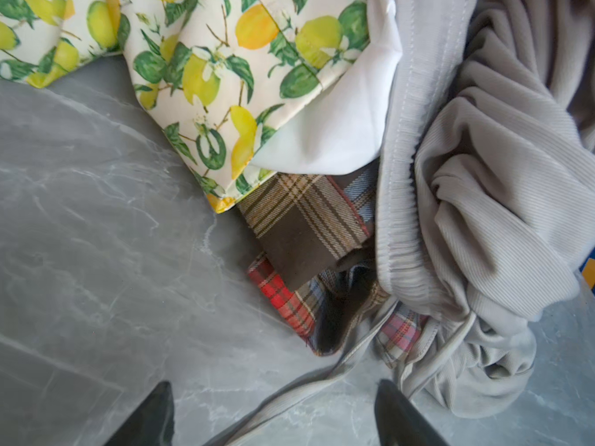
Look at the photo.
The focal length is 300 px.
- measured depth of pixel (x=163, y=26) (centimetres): 16.5
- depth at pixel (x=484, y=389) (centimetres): 25.4
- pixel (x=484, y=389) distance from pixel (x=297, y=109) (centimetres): 26.2
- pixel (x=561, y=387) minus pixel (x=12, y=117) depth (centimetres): 18.3
